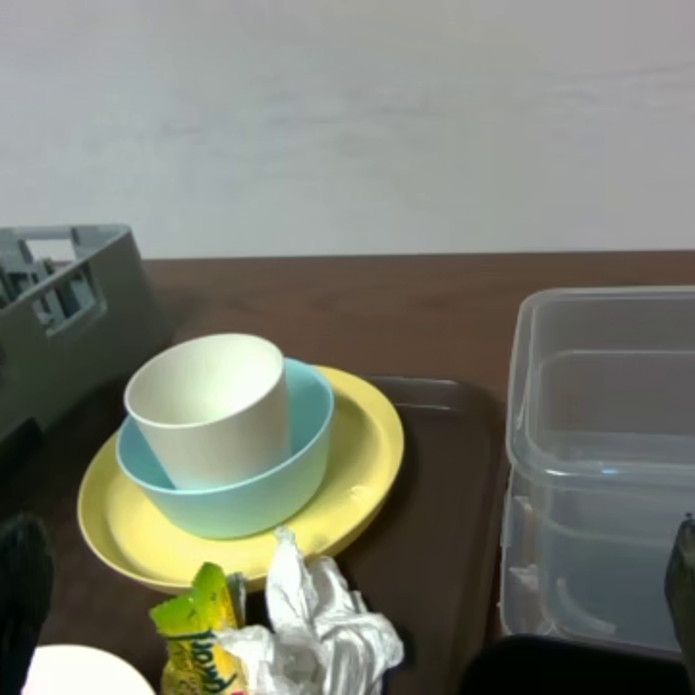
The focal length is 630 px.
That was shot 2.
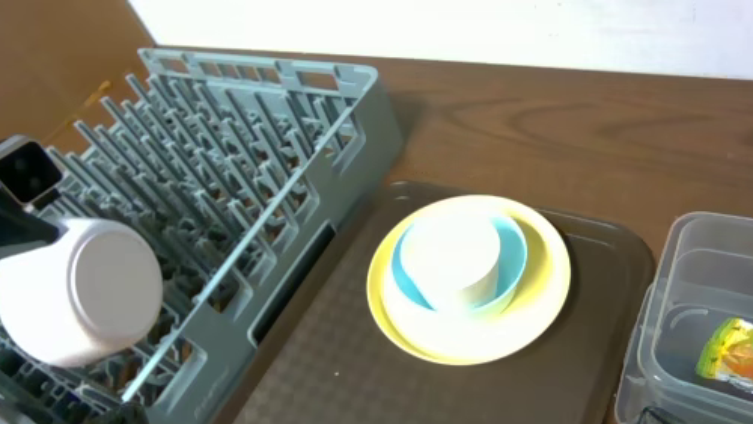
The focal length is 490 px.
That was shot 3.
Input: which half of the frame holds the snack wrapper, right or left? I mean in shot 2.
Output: Left.
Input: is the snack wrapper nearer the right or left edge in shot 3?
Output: Right.
